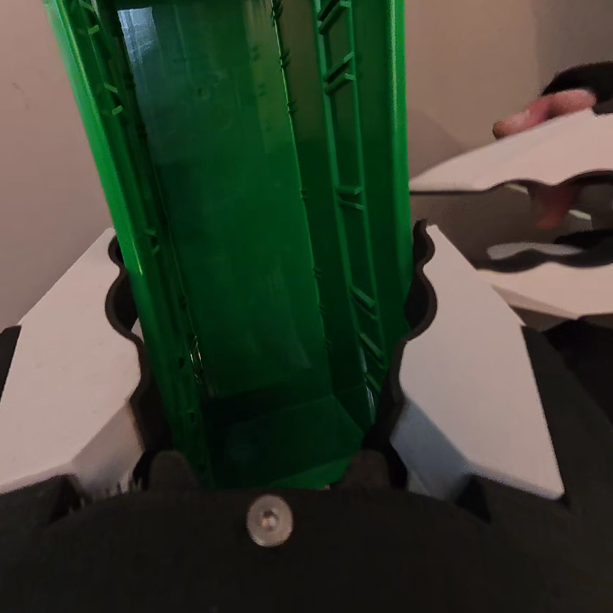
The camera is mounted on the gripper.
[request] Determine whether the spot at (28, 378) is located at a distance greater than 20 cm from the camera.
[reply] no
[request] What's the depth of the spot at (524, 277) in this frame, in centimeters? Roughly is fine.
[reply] roughly 15 cm
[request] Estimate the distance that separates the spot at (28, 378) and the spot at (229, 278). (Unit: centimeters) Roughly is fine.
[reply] roughly 13 cm
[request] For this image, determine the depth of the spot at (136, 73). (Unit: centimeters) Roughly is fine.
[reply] roughly 15 cm
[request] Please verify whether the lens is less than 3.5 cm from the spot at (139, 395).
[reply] no
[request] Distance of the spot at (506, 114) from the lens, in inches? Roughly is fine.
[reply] roughly 11 in
